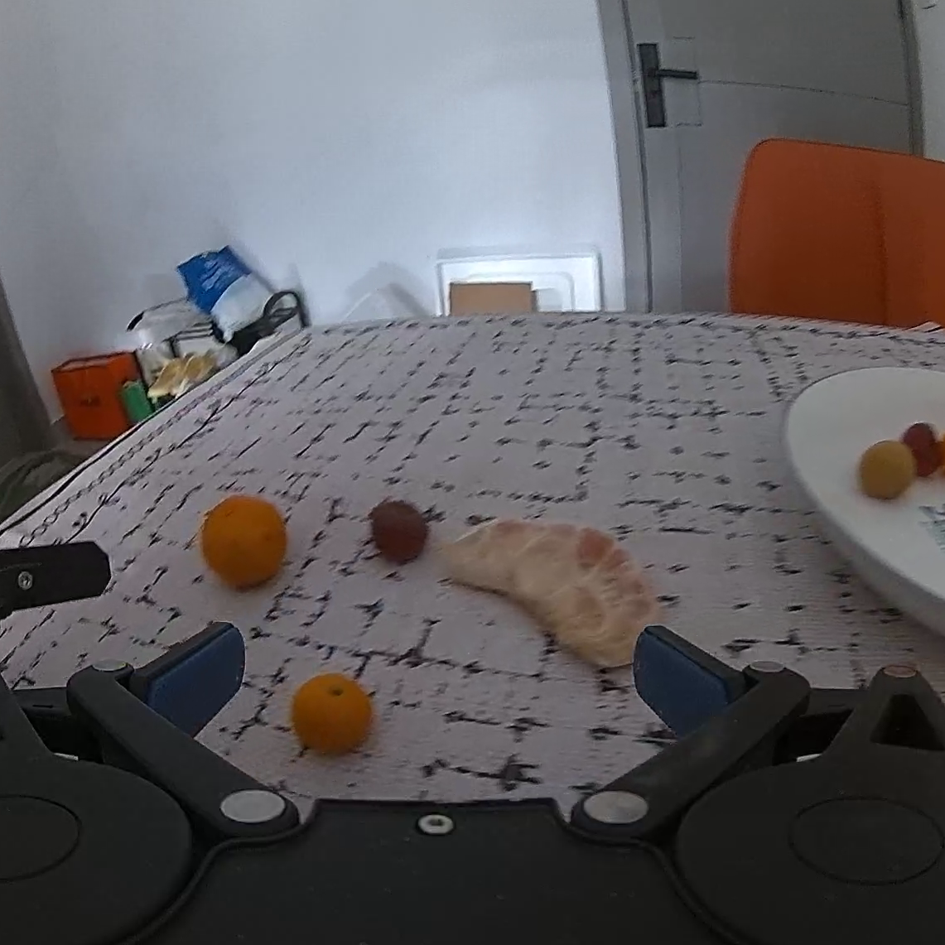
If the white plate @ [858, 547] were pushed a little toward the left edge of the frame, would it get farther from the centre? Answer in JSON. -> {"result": "no"}
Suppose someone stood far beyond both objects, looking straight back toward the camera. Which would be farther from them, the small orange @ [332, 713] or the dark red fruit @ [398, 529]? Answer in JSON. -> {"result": "the small orange"}
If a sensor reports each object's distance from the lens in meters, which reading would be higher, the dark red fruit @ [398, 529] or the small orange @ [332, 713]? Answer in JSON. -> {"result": "the dark red fruit"}
